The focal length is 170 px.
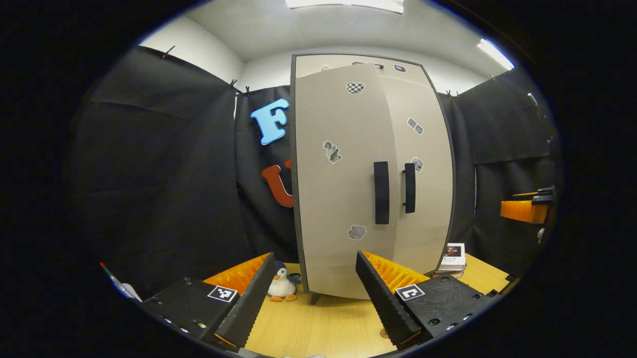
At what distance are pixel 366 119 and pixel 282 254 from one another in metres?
1.173

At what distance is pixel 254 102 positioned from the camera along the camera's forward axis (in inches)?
41.47

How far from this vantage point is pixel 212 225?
0.760m

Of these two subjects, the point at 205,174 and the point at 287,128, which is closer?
the point at 205,174

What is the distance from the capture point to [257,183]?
1.067 metres

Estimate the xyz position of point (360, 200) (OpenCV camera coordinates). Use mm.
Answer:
(99, 59, 385)

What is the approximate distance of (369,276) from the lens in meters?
0.105

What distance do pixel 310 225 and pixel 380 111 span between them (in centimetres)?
38.4

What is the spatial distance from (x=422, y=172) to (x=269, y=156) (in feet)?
3.012

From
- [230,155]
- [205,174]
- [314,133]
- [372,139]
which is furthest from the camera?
[230,155]

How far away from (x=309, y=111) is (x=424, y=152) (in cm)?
35.0

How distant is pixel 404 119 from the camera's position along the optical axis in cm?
38.7

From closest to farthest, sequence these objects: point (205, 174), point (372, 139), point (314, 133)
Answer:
point (372, 139), point (314, 133), point (205, 174)

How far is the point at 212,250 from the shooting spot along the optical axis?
717 mm

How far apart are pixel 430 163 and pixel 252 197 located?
1.047 metres

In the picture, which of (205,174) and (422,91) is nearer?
(422,91)

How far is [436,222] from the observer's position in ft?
1.370

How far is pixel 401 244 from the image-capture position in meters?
0.404

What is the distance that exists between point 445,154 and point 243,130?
1.171m

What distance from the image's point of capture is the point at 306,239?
44.4 centimetres

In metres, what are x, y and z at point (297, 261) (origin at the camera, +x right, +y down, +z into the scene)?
(-0.164, 0.726, 1.132)

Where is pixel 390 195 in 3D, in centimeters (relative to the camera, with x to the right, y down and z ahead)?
(16.7, 4.2, 35.6)
